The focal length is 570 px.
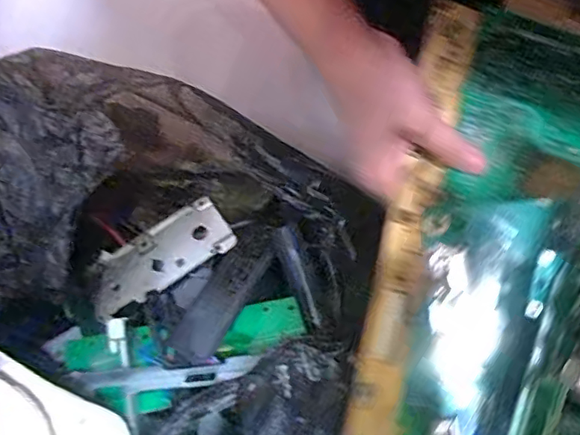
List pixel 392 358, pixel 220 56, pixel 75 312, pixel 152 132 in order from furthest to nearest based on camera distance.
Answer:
pixel 220 56 → pixel 75 312 → pixel 152 132 → pixel 392 358

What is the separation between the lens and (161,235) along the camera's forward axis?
0.449m

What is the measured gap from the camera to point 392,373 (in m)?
0.283

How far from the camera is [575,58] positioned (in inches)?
13.93

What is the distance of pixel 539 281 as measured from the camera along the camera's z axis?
0.534 feet

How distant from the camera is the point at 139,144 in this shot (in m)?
0.386

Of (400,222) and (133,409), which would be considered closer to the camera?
(400,222)

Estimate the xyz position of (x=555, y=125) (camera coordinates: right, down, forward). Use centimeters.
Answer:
(16.3, -5.7, 33.4)

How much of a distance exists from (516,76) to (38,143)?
1.023 ft

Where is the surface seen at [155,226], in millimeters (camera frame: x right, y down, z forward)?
(-103, 7, 451)

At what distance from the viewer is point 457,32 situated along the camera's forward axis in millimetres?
350

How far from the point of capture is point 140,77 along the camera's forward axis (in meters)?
0.389

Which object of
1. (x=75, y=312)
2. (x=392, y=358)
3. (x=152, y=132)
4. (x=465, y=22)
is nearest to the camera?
(x=392, y=358)

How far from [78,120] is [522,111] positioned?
0.929ft

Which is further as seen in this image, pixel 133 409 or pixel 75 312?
pixel 75 312

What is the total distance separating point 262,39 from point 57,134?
0.685 feet

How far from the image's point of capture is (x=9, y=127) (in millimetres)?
394

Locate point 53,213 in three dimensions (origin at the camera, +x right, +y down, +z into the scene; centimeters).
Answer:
(-15.3, -0.3, 38.9)

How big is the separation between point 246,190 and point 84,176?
0.135 metres

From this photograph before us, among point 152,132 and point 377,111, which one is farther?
point 152,132

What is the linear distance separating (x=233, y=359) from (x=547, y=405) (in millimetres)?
238

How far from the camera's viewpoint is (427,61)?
0.343 m

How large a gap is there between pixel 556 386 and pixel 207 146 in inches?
11.22
